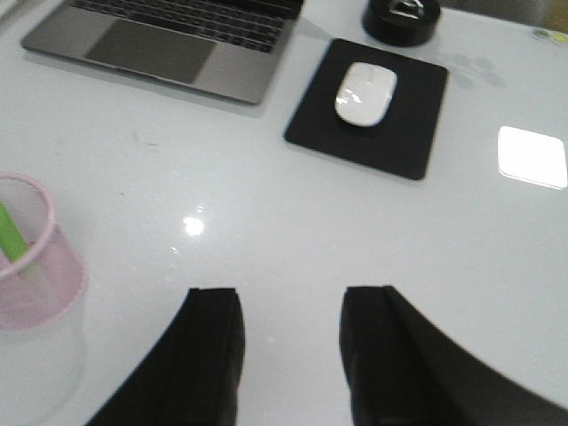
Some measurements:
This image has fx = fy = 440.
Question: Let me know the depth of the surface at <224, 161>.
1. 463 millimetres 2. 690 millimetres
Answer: 1.

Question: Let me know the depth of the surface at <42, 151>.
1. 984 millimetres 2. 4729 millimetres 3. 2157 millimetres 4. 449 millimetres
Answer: 4.

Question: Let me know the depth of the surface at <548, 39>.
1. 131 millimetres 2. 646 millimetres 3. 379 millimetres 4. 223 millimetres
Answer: 2.

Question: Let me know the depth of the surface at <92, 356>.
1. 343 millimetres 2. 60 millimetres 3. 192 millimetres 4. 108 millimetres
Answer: 1.

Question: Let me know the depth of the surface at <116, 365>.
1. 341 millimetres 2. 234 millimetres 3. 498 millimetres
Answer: 1.

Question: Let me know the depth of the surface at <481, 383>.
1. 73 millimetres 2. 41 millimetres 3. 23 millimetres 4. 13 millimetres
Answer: 1.

